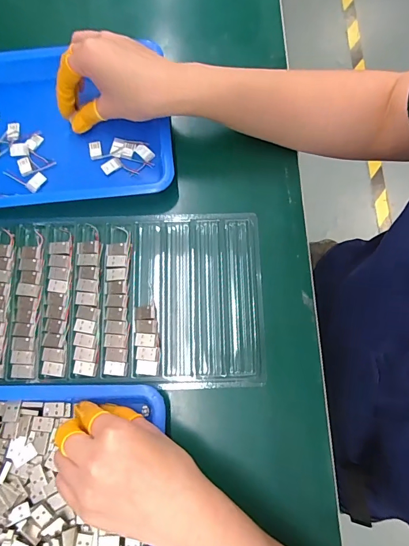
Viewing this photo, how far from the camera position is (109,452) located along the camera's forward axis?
23.4cm

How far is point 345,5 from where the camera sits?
54.79 inches

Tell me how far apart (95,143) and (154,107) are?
0.09 m

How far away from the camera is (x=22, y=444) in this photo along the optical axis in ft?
1.01

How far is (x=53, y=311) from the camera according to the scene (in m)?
0.34

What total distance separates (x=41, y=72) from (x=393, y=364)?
1.434ft

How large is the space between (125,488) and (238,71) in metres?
0.34

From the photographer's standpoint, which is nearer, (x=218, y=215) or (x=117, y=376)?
(x=117, y=376)

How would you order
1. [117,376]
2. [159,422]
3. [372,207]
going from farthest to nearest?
[372,207] > [117,376] > [159,422]

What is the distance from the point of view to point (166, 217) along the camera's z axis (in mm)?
371

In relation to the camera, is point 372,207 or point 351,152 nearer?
point 351,152

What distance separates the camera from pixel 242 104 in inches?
13.24

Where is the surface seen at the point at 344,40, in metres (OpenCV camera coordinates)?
(0.505, -0.834, 1.361)

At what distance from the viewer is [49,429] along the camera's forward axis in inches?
12.31

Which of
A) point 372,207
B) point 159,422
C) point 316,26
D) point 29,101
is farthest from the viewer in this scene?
point 316,26

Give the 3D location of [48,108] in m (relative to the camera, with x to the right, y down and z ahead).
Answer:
(-0.168, -0.176, 0.406)

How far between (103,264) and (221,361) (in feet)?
0.47

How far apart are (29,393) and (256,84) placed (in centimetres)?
33.0

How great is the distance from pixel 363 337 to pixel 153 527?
0.20m

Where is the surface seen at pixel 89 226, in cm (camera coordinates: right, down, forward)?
(-11.3, -4.5, 36.4)

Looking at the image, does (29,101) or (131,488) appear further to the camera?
(29,101)

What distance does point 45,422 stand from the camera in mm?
314

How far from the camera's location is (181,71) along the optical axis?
12.83 inches
